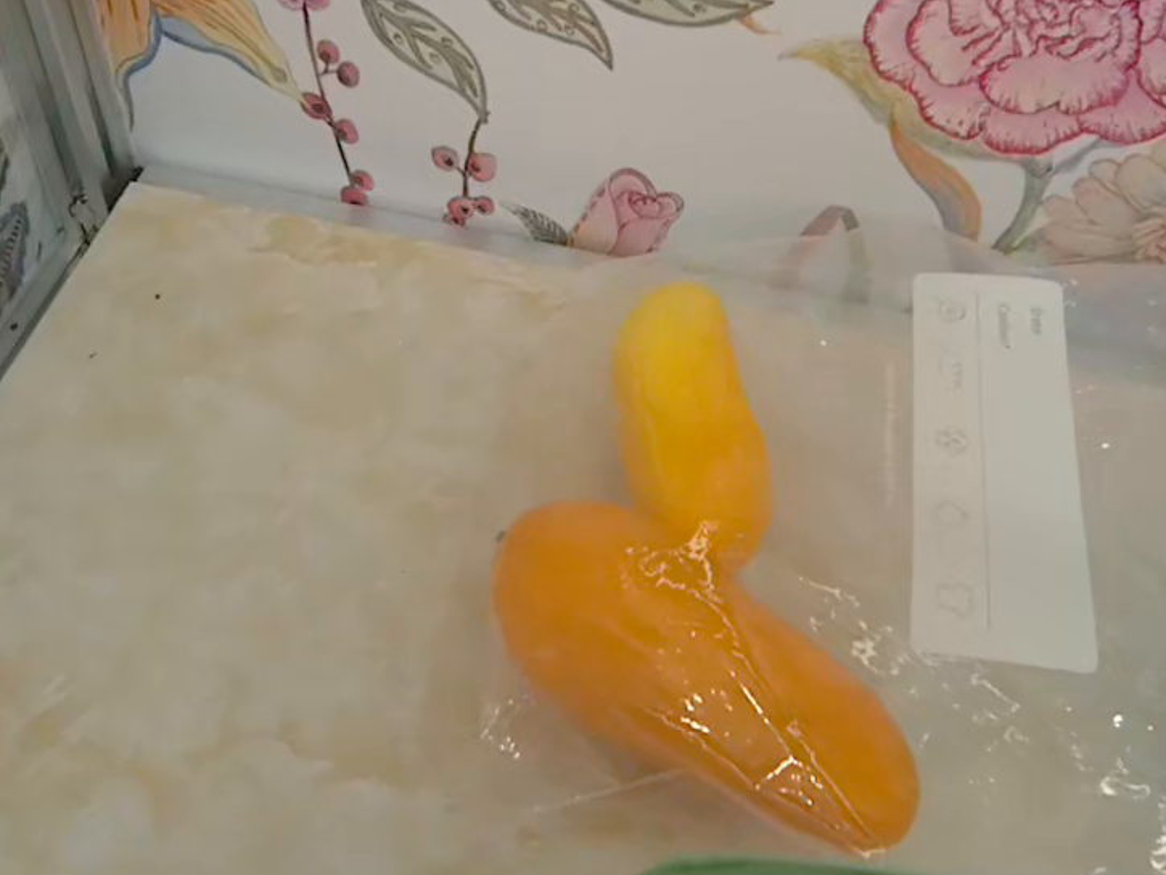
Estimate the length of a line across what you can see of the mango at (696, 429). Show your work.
Actual size ≈ 5.1 cm
Edges: (621, 453), (752, 413)
Apparent size = sqrt((752 - 621)^2 + (453 - 413)^2) = 137 px
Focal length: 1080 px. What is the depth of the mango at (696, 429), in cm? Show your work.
Distance = focal length * actual size / apparent size = 1080 * 5.1 / 137 = 40.2 cm
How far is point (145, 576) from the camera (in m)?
0.403
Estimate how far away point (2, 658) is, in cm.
37.8
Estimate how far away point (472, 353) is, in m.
0.486
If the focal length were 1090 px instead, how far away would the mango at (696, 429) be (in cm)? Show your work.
Distance = focal length * actual size / apparent size = 1090 * 5.1 / 137 = 40.6 cm
